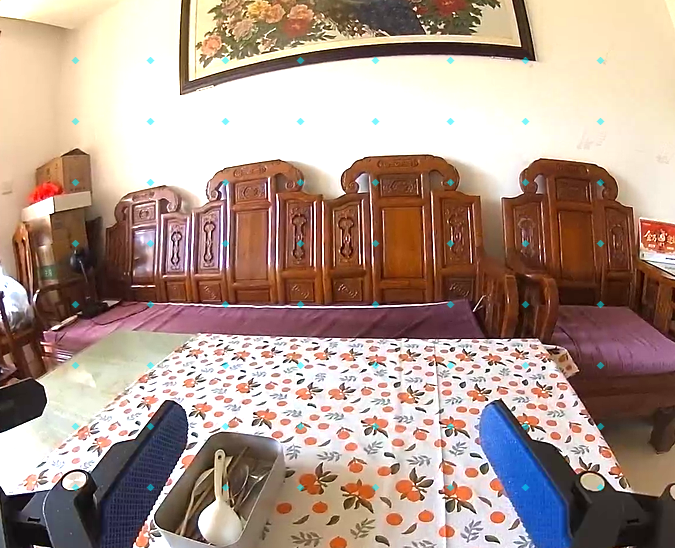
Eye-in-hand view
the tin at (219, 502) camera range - 0.37 metres.
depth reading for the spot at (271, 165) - 1.65 metres.
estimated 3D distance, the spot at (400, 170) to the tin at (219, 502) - 1.44 metres.
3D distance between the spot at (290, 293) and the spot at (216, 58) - 1.32 metres.
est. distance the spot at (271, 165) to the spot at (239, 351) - 1.04 metres.
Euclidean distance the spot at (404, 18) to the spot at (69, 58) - 2.40 metres.
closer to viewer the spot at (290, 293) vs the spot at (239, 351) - The spot at (239, 351).
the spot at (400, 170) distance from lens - 1.53 metres.
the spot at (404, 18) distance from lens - 1.37 metres.
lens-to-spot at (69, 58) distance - 1.79 metres.
